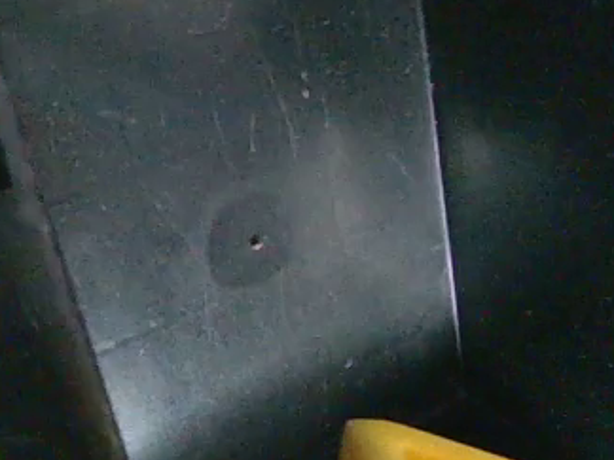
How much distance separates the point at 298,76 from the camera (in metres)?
0.139

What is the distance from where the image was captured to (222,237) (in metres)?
0.140

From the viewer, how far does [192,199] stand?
0.135m

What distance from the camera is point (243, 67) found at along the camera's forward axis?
0.133 meters

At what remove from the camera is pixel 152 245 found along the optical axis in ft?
0.438

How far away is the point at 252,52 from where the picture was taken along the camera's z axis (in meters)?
0.133

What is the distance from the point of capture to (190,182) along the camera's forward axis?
0.134 metres

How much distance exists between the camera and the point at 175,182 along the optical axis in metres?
0.132
